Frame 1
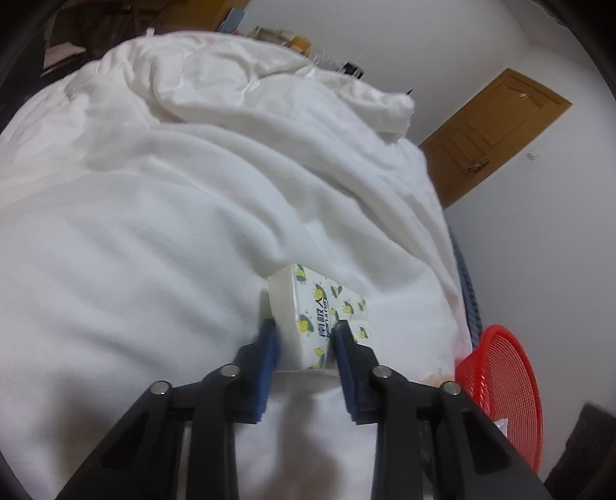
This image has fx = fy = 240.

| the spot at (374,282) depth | 198 millimeters |
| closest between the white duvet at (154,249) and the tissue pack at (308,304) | the white duvet |
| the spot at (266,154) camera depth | 181 millimeters |
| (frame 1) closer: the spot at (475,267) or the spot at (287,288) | the spot at (287,288) |
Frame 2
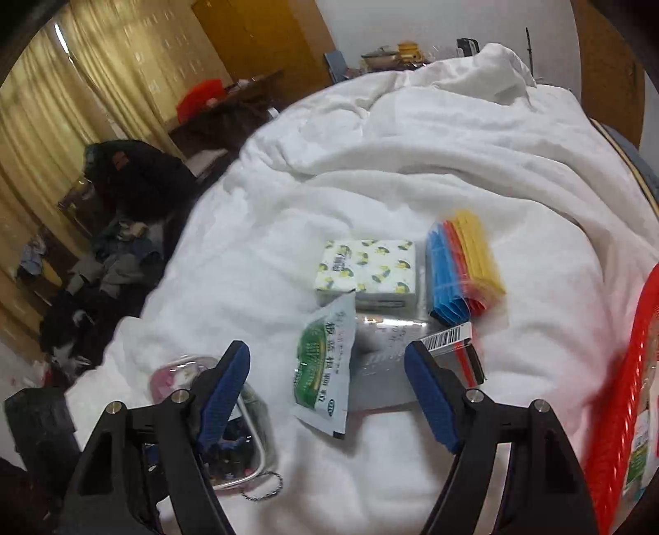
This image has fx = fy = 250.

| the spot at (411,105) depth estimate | 389 millimeters |
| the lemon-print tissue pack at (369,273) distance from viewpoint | 173 millimeters |
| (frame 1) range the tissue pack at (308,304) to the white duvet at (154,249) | 75 millimeters |
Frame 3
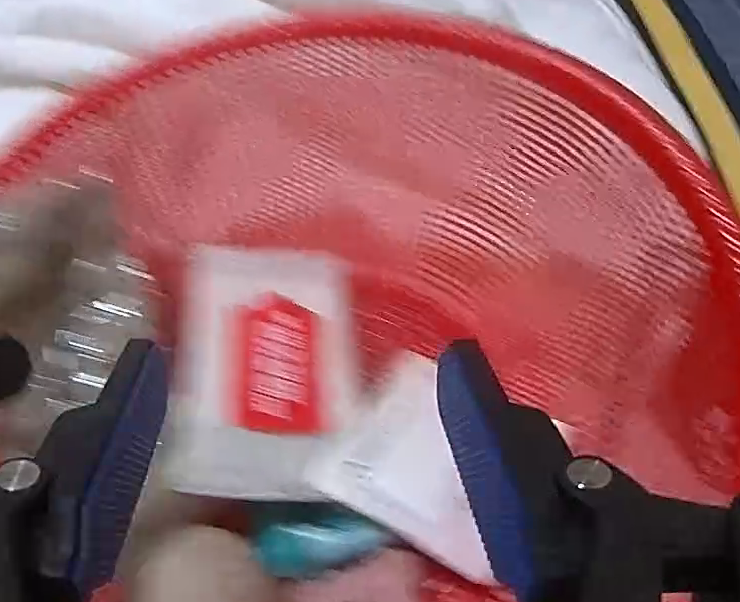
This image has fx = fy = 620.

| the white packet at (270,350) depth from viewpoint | 256 millimeters |
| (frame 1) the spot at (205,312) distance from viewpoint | 93 millimeters |
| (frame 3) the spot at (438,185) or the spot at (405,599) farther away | the spot at (438,185) |
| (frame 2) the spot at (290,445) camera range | 152 millimeters |
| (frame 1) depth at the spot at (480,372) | 187 millimeters |
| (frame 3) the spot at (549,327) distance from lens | 279 millimeters |
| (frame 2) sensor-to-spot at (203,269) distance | 235 millimeters |
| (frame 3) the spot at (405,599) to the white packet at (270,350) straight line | 116 millimeters |
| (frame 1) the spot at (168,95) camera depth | 218 millimeters |
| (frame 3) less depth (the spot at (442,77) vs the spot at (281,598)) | the spot at (281,598) |
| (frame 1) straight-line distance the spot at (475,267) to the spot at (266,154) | 1654 millimeters |
